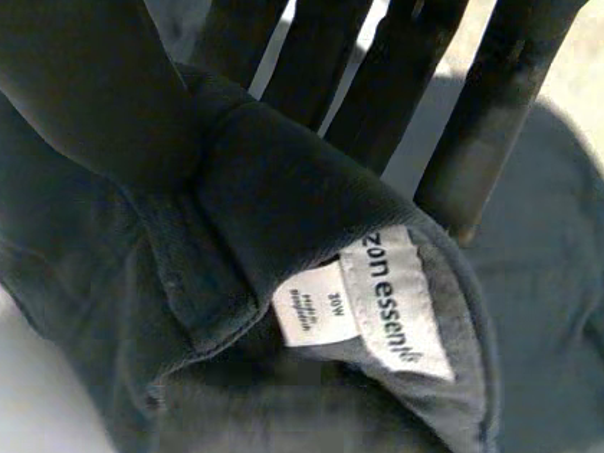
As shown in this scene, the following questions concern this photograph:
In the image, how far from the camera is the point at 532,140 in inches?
13.82

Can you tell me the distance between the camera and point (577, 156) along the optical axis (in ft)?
1.155

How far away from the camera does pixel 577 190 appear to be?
1.131ft

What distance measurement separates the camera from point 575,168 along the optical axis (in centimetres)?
34.9

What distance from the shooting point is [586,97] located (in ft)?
2.268
